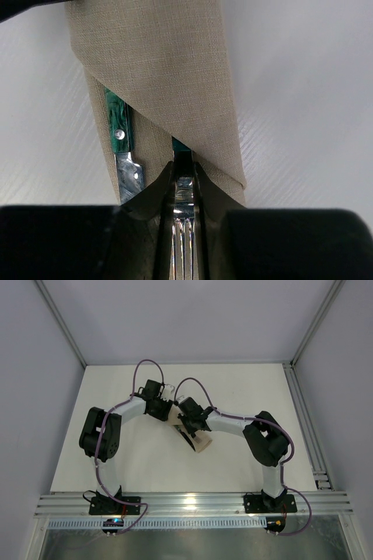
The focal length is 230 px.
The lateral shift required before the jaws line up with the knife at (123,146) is 3 cm left.
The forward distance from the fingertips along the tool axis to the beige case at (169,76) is 2 cm.
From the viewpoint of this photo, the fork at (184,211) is 15 cm away.
